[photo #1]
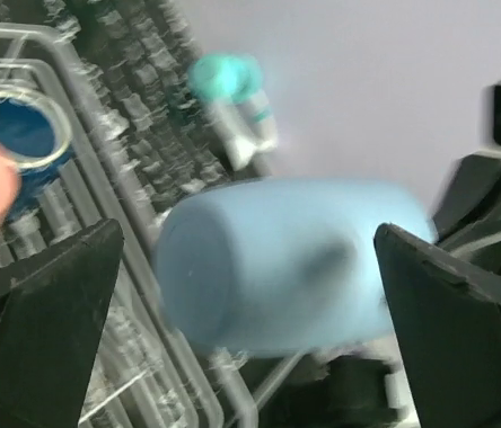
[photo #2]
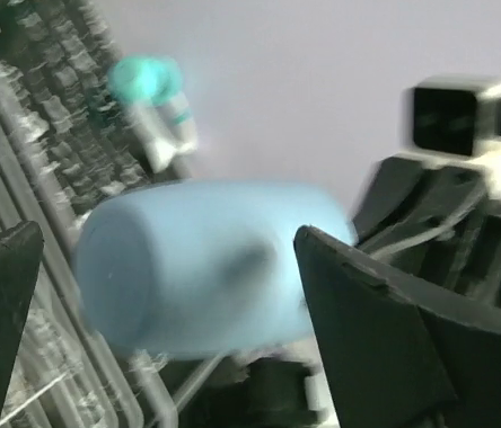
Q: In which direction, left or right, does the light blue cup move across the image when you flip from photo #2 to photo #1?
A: right
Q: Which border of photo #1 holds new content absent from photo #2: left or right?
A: left
